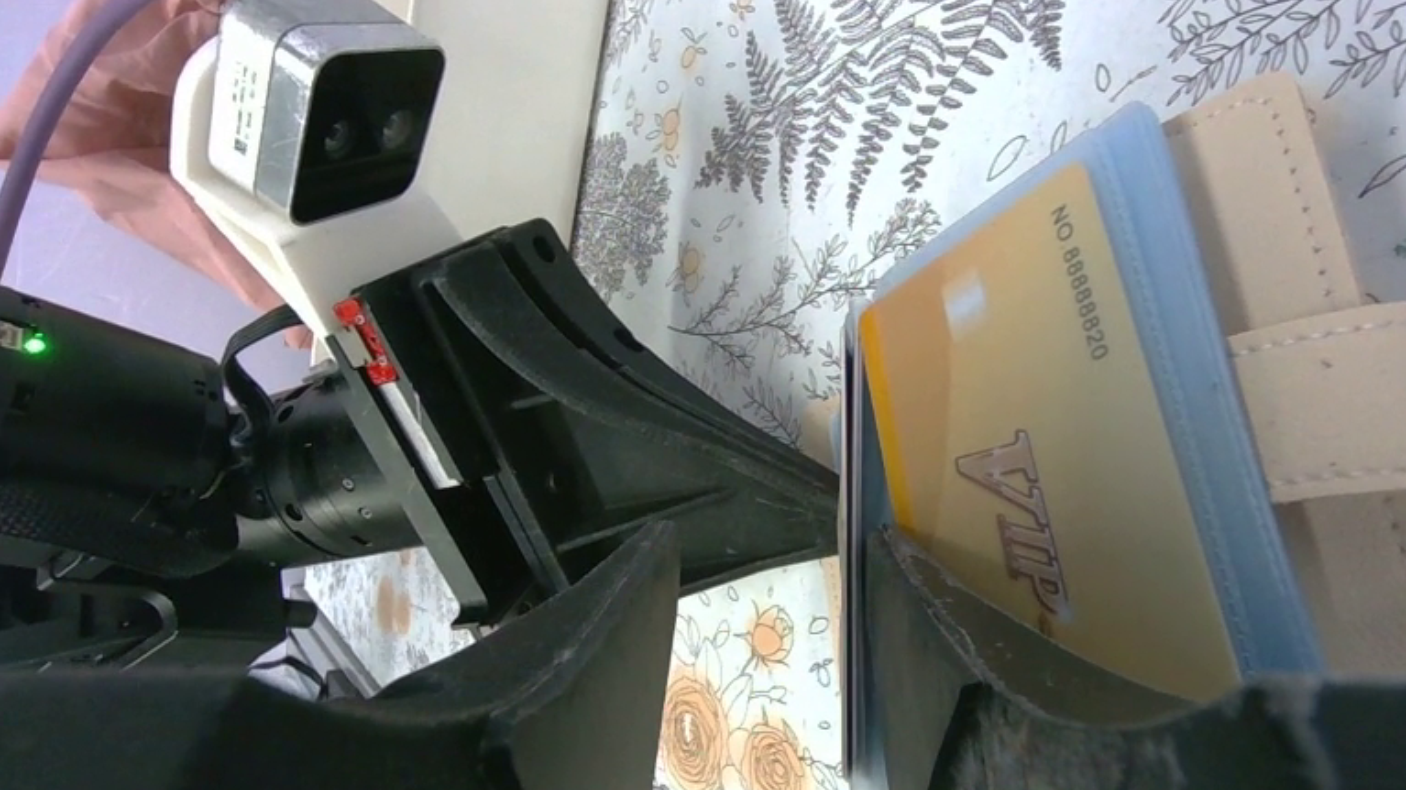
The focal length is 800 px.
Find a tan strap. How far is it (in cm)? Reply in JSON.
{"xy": [1373, 396], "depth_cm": 9.7}
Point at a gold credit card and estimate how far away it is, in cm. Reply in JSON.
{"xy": [1038, 495], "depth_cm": 11.7}
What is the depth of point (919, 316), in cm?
14.0
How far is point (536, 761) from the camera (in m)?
0.06
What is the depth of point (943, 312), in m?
0.14
